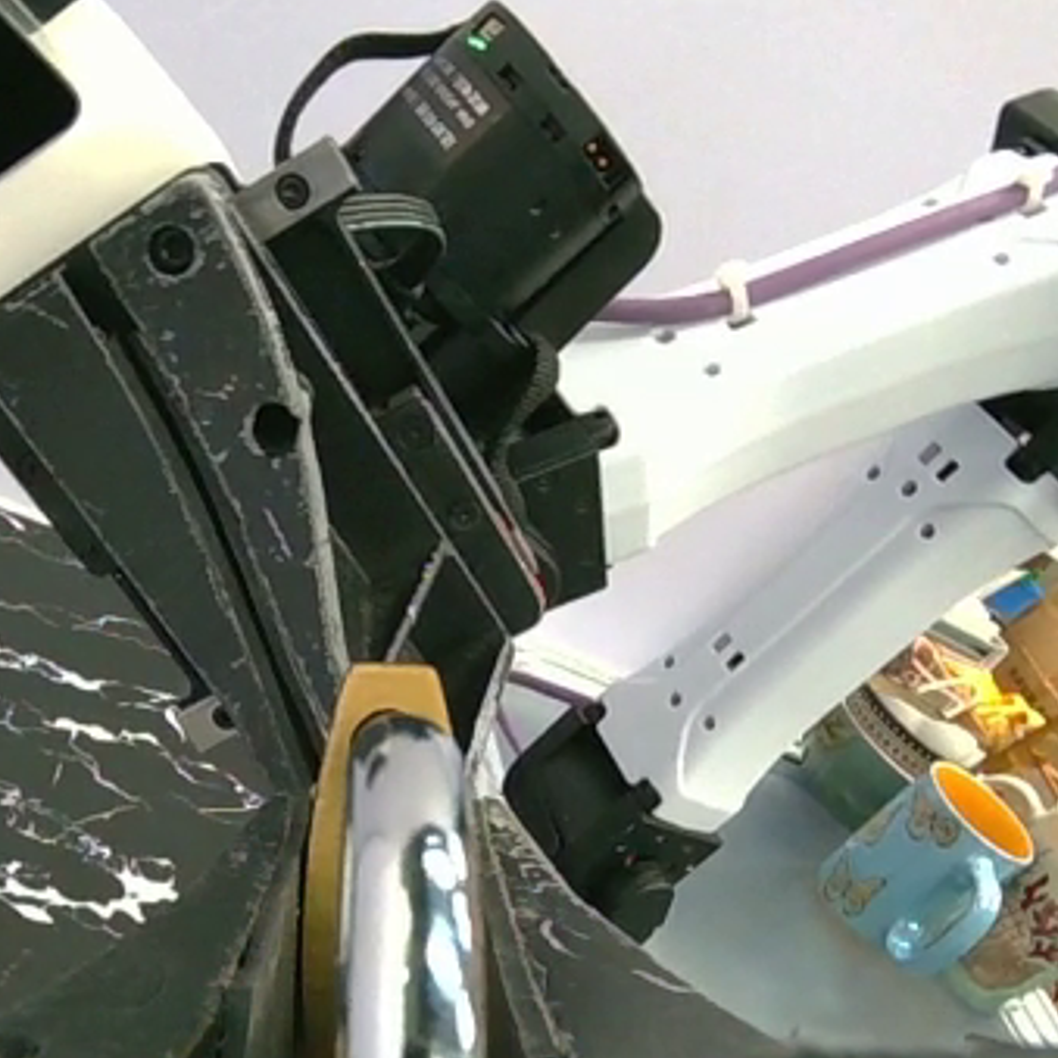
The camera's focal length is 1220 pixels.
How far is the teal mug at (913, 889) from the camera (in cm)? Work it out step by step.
Actual span ~ 13.1 cm
Edges: (865, 938), (1004, 799)
Span in pixels = sqrt((1004 - 865)**2 + (938 - 799)**2) = 197 px
Distance from the camera = focal length * actual span / span in pixels = 1220 * 13.1 / 197 = 81.1 cm
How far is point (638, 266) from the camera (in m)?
0.303
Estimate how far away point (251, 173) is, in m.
0.641
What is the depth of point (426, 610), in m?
0.219
